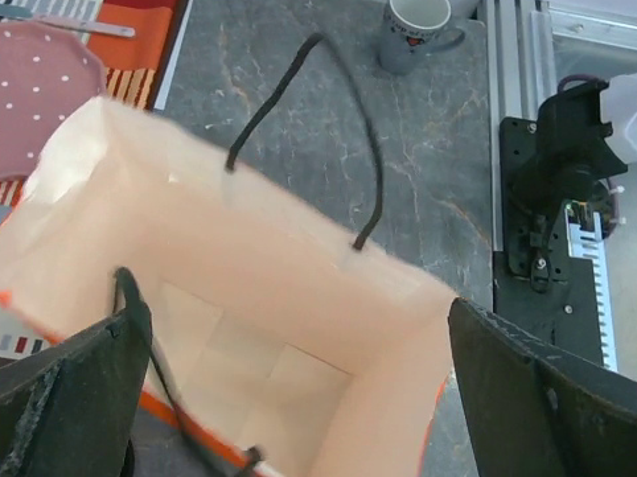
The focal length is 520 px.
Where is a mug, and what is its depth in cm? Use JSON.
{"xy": [416, 16], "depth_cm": 57.5}
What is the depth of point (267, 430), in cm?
44.9
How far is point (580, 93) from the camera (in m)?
0.46
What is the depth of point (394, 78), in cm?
62.9
